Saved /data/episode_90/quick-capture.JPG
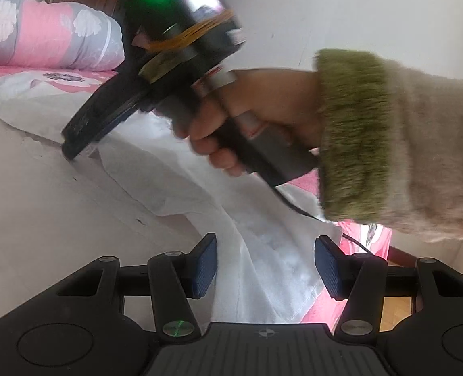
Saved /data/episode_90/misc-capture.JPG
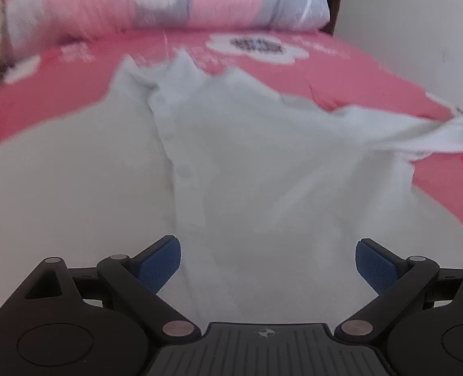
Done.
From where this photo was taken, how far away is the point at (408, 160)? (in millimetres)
It's 310 millimeters away.
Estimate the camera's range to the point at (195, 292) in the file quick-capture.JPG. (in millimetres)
Approximately 109 millimeters.
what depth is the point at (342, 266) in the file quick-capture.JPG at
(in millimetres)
Around 108 millimeters.
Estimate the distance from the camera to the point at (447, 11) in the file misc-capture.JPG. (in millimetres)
Depth: 1005 millimeters.
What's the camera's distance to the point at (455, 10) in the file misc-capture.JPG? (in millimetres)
Roughly 964 millimeters from the viewpoint.
